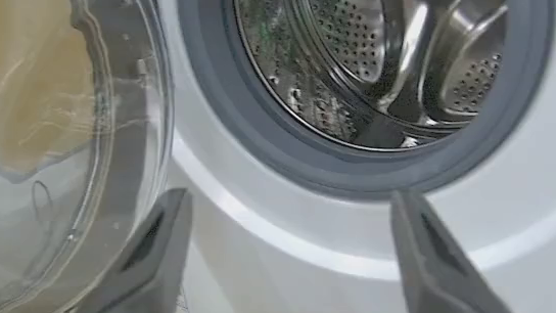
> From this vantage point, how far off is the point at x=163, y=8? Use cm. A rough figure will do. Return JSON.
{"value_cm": 52}
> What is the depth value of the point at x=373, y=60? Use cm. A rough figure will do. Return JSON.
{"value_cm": 83}
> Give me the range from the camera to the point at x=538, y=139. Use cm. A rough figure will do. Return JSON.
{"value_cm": 38}
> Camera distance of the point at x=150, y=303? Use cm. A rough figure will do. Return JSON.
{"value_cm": 8}
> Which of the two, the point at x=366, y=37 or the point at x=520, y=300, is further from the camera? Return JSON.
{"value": "point at x=366, y=37"}
